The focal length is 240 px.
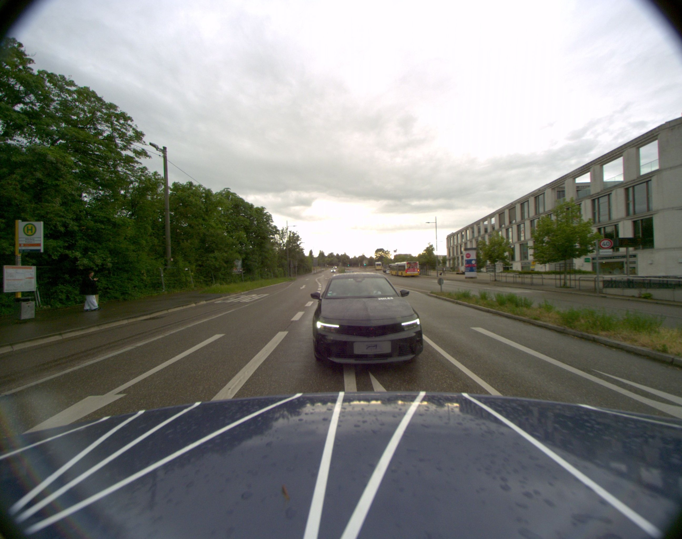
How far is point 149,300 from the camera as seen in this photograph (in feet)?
47.8

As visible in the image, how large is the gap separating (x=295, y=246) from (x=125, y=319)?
5796cm

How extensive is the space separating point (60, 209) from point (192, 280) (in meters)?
11.9

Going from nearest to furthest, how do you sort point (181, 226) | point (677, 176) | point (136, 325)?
1. point (136, 325)
2. point (181, 226)
3. point (677, 176)

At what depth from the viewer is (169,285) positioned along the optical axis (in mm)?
18694

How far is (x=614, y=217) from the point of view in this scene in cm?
2894

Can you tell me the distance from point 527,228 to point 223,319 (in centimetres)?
5496

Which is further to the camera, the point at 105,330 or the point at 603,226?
the point at 603,226

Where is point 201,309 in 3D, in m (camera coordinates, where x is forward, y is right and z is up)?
(12.22, -7.19, -1.90)

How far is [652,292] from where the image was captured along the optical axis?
38.4 ft

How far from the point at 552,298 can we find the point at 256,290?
2140cm

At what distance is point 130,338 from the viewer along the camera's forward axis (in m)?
6.85

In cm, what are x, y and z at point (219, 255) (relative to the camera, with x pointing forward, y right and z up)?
(2427, -1241, 164)

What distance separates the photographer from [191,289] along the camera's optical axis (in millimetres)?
20327

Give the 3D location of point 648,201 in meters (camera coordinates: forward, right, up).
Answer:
(25.65, 32.75, 7.55)

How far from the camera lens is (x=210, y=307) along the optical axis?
13.0m

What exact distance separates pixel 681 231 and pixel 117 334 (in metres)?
42.8

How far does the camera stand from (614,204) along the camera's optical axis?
28.8 metres

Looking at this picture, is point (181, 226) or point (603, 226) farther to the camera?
point (603, 226)

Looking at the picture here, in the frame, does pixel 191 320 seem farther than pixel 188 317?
No

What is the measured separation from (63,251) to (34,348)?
27.1 feet

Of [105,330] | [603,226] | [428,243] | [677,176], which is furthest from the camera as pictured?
[428,243]

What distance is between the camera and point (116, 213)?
13.0m
